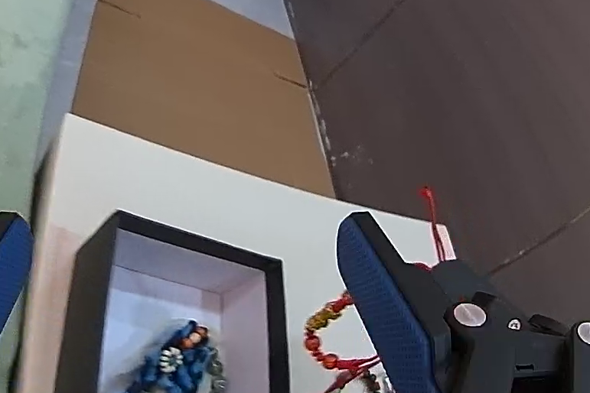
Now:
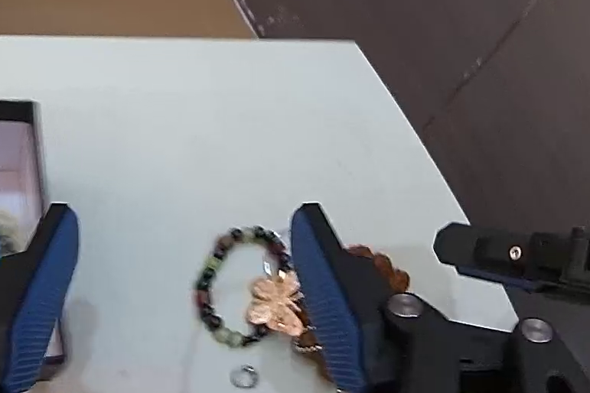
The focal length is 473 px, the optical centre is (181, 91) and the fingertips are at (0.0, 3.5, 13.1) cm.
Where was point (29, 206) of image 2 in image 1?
[249, 335]
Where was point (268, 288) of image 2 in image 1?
out of view
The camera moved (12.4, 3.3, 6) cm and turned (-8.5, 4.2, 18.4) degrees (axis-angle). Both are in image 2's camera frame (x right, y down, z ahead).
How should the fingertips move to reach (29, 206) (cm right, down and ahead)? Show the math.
In image 1: (249, 335)
Lens distortion: too large to triangulate
Depth by eye ≈ 21.4 cm
Right of the camera ≈ -7.3 cm
Down from the camera ≈ 5.5 cm
Offset = (right, down, depth) - fingertips = (-7.3, 5.5, 21.4) - (0.0, 3.5, 13.1) = (-7.3, 2.0, 8.3) cm
Would closing now pinch that exact spot? no
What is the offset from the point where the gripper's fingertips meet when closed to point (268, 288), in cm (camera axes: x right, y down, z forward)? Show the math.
In image 1: out of view, so can't triangulate
Depth by eye ≈ 24.0 cm
Right of the camera ≈ 4.7 cm
Down from the camera ≈ 10.8 cm
Offset = (right, down, depth) - fingertips = (4.7, 10.8, 24.0) - (0.0, 3.5, 13.1) = (4.7, 7.3, 10.9) cm
Would closing now pinch that exact spot? no
